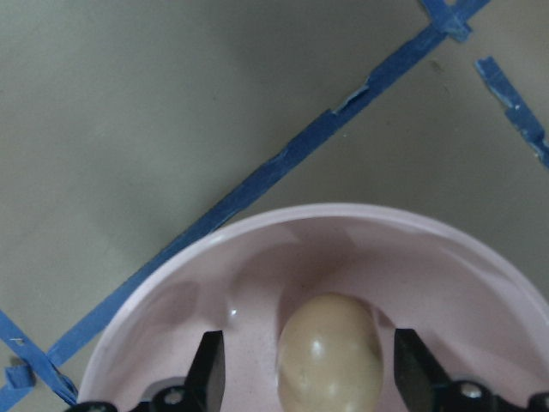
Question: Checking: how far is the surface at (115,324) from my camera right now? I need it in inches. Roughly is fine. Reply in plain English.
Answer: Close to 4 inches.

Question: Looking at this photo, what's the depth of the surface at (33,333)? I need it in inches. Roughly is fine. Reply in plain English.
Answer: Its depth is about 7 inches.

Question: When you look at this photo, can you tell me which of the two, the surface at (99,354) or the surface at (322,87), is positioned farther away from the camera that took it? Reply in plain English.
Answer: The surface at (322,87) is further away.

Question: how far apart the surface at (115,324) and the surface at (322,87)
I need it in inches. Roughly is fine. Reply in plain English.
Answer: They're about 5 inches apart.

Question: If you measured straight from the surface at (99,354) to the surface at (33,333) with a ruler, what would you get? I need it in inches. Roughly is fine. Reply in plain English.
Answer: 4 inches

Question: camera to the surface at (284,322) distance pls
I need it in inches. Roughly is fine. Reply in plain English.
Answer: Roughly 7 inches from the viewpoint.

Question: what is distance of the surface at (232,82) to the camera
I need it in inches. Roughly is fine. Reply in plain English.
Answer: It's about 7 inches away.

